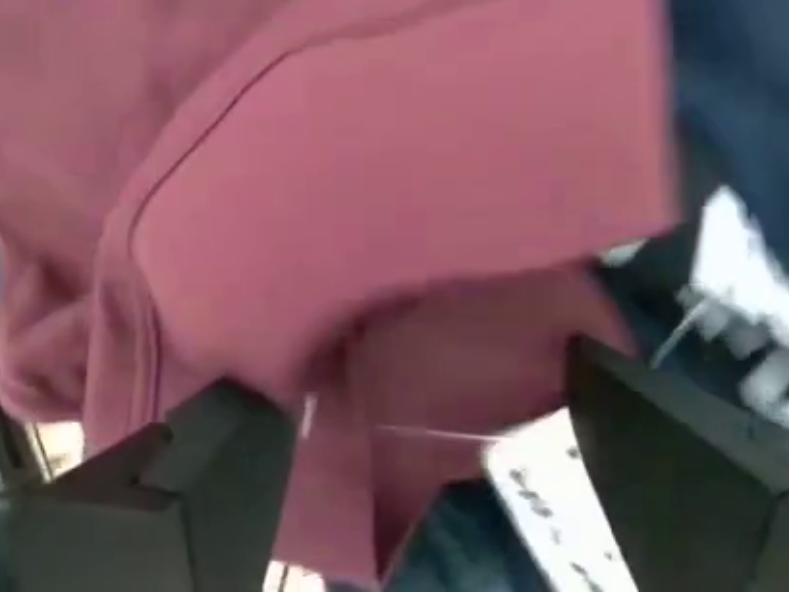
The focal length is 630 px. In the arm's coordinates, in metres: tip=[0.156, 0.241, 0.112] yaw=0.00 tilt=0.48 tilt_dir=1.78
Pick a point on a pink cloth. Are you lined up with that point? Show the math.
Pink cloth: at (284, 110)
Where the gripper would land: (427, 360)
Offset right in the picture ≈ -0.020 m
Offset up in the picture ≈ 0.037 m
Picture right, in the arm's axes = (cos(yaw), sin(yaw)) = (cos(0.00), sin(0.00)) = (1.000, 0.000)
Picture up, in the arm's axes = (-sin(yaw), cos(yaw)) = (0.000, 1.000)
Move = offset right × picture right + offset up × picture up = -0.020 × (1.000, 0.000) + 0.037 × (0.000, 1.000) = (-0.020, 0.037) m
New position = tip + move = (0.156, 0.241) + (-0.020, 0.037) = (0.136, 0.278) m
Length of the move = √((-0.020)² + 0.037²) = 0.042 m
Lined up (within 0.02 m)? 0.042 ≥ 0.02, so no
